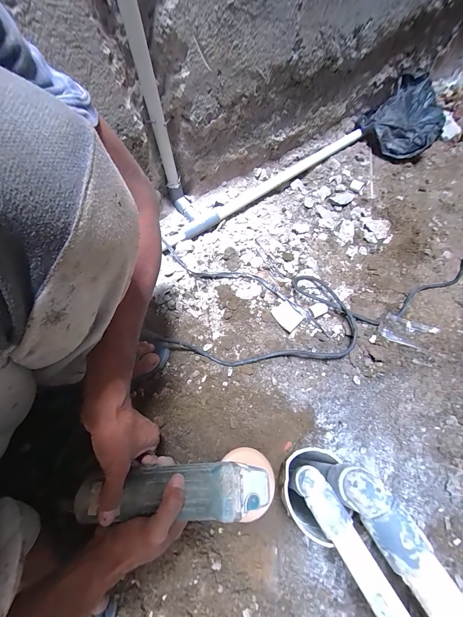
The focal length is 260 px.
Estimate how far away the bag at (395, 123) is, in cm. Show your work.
Endpoints: (373, 153), (435, 91)
Physical size ≈ 26.2 cm
Size in the image = √((435 - 373)² + (153 - 91)²) = 88 px
Depth = focal length × physical size / size in the image = 260 × 26.2 / 88 = 77.4 cm
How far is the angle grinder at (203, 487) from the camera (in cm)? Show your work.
Endpoints: (74, 497), (274, 484)
Physical size ≈ 27.3 cm
Size in the image = √((274 - 74)² + (497 - 484)²) = 200 px
Depth = focal length × physical size / size in the image = 260 × 27.3 / 200 = 35.5 cm
